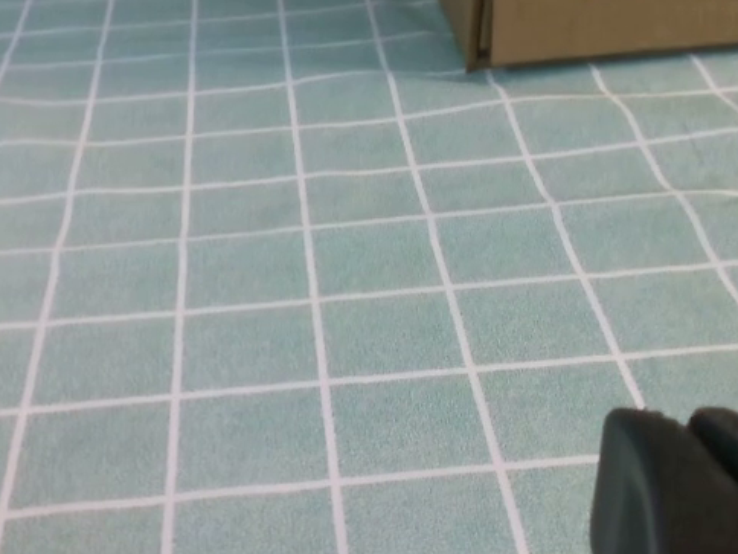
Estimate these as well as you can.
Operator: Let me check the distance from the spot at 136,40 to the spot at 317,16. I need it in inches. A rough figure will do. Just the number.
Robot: 4
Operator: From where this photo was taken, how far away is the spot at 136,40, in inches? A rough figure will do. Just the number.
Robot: 18
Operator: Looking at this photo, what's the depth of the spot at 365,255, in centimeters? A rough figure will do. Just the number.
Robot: 34
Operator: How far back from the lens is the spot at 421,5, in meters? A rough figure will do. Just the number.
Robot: 0.49
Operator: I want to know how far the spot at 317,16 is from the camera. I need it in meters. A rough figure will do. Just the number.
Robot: 0.48
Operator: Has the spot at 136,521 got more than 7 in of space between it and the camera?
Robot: Yes.
